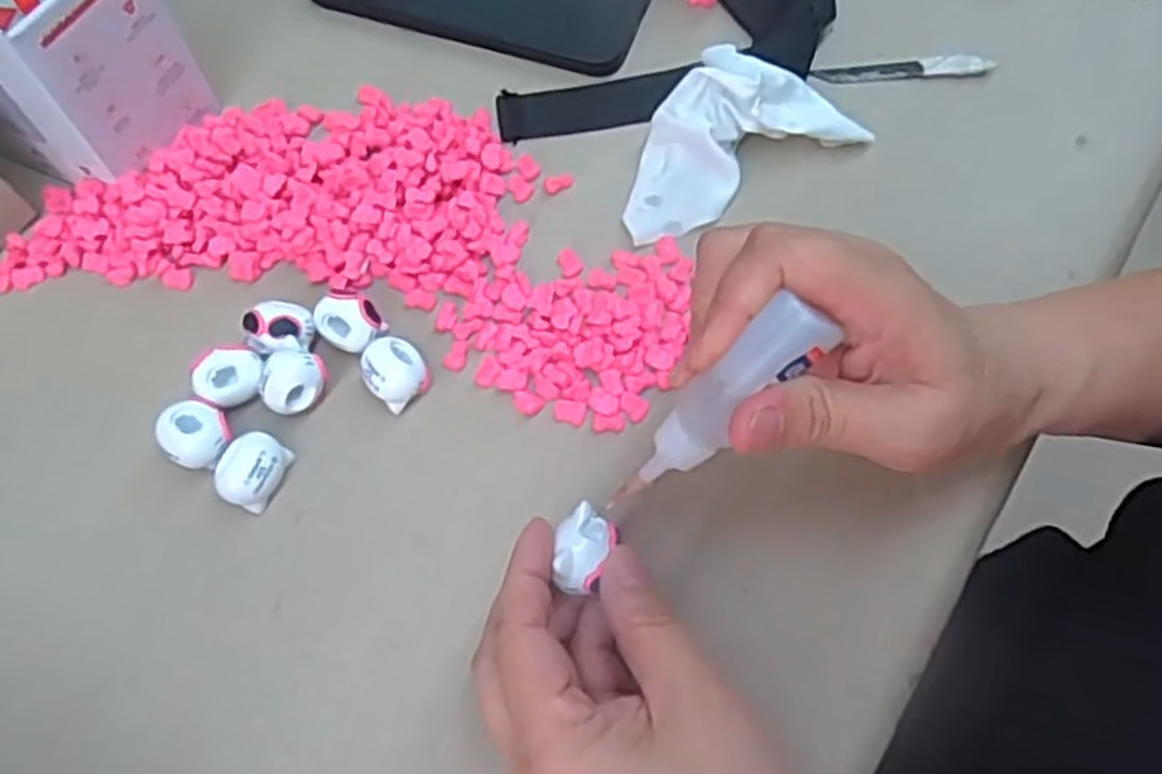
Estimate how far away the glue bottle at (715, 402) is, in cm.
26.8
